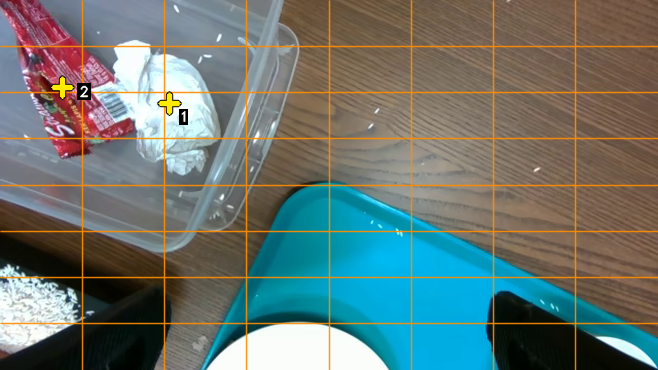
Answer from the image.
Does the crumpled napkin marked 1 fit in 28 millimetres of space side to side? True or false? False.
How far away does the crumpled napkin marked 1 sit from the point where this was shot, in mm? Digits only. 252
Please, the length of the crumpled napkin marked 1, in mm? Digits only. 103
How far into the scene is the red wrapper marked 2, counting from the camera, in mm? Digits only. 253
